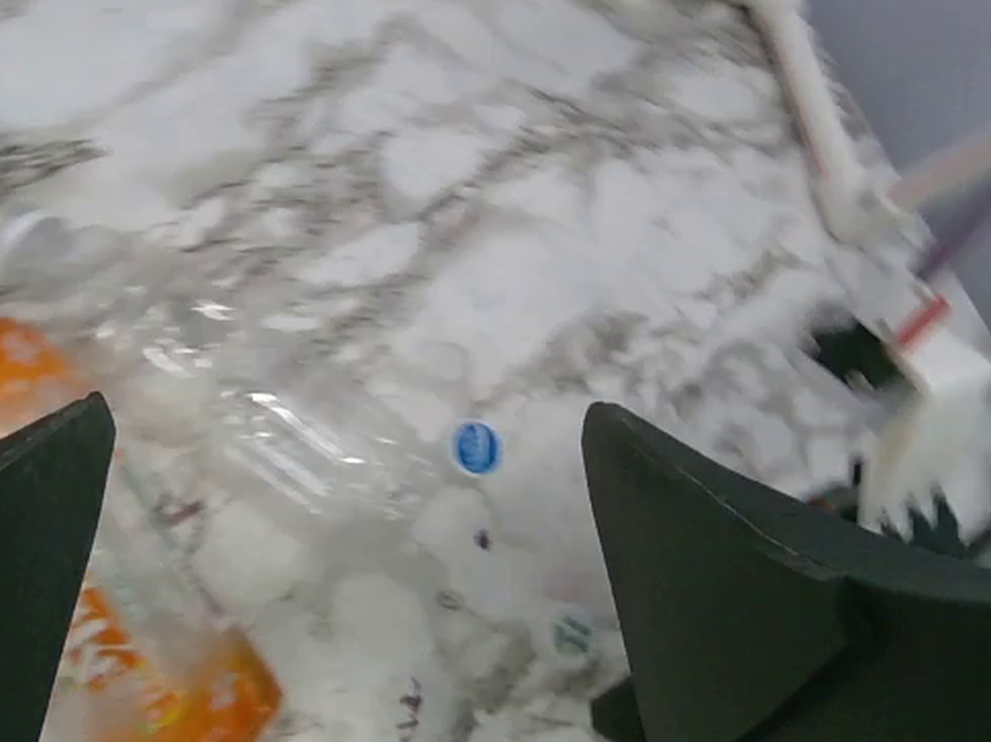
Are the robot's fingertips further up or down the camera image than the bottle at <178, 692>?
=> up
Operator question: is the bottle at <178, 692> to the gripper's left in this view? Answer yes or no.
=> yes
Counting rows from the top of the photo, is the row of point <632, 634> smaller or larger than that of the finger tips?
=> larger
